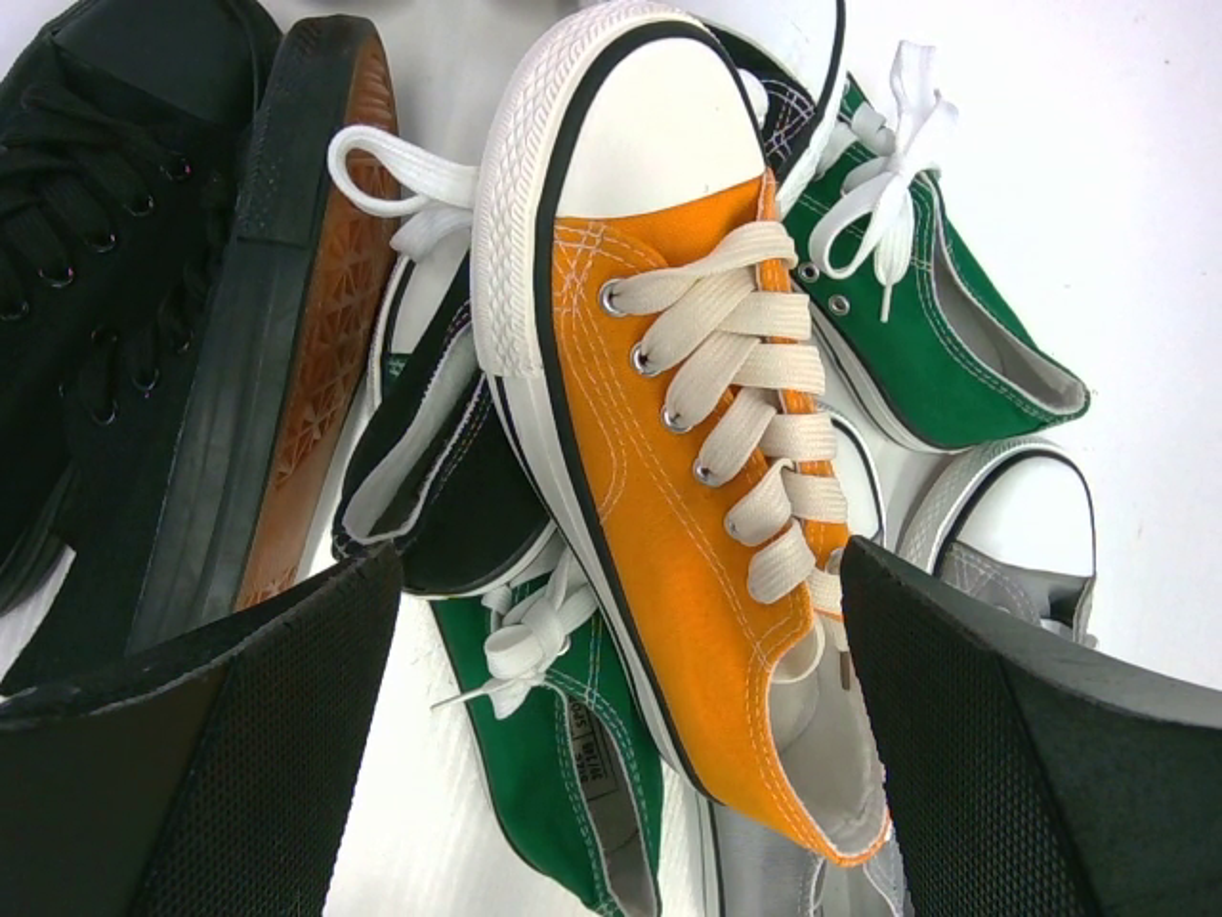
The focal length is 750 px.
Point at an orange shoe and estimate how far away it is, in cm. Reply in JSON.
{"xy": [642, 329], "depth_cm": 18.3}
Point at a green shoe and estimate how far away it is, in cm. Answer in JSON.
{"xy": [940, 358], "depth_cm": 28.6}
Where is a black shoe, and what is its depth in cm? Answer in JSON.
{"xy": [128, 100], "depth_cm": 23.8}
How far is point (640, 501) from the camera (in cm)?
19.8
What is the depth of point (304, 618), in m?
0.106
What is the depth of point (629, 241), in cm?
17.4
